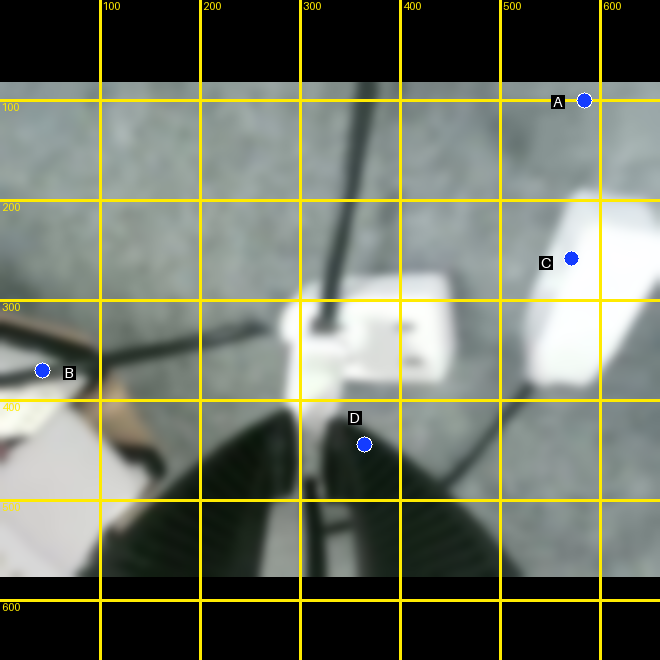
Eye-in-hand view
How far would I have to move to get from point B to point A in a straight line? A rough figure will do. approximately 19 cm
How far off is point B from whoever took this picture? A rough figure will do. approximately 20 cm
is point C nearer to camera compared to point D no
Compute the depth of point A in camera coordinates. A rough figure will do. approximately 14 cm
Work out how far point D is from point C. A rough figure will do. approximately 8 cm
